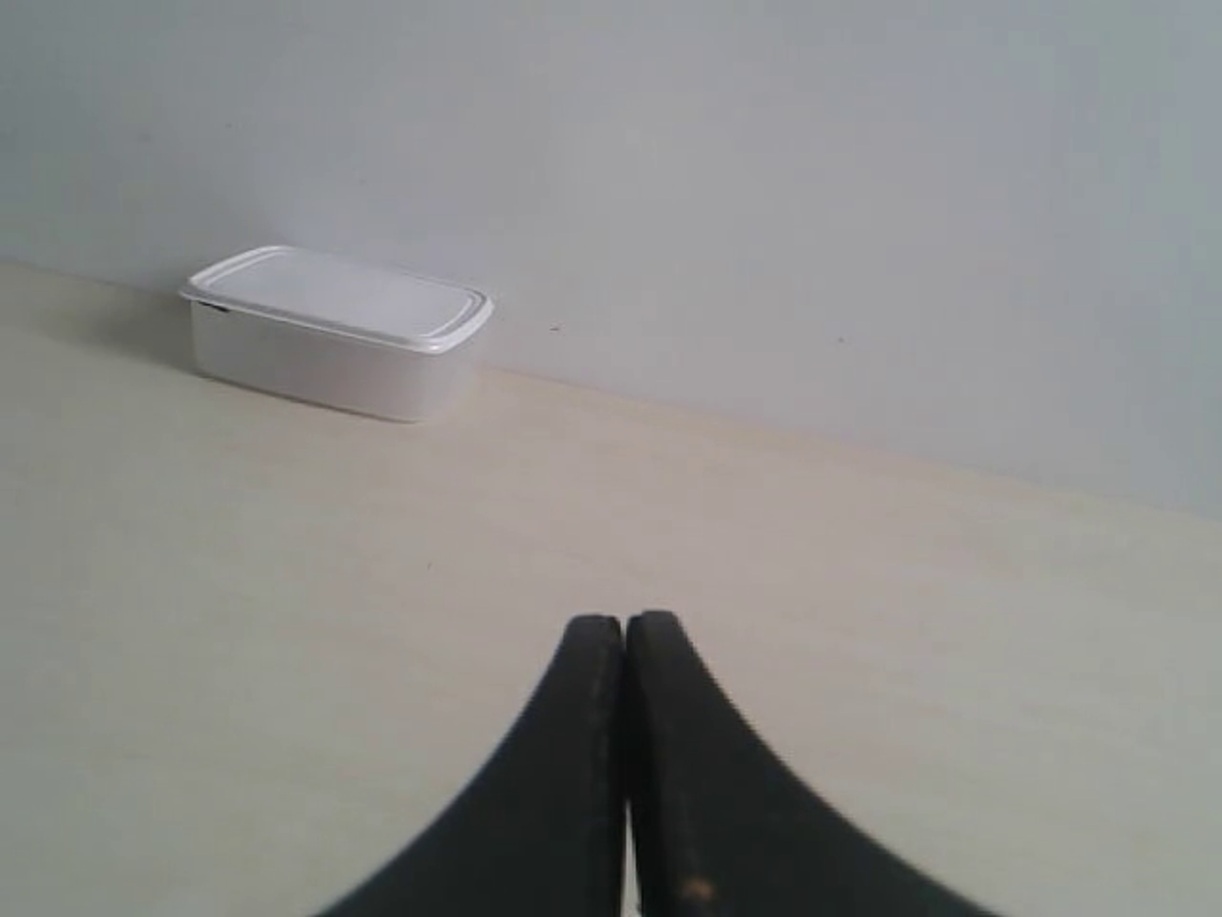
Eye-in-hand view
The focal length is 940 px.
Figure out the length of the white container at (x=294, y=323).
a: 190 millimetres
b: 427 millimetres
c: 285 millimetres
a

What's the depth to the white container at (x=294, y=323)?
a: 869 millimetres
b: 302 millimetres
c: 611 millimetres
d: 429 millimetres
c

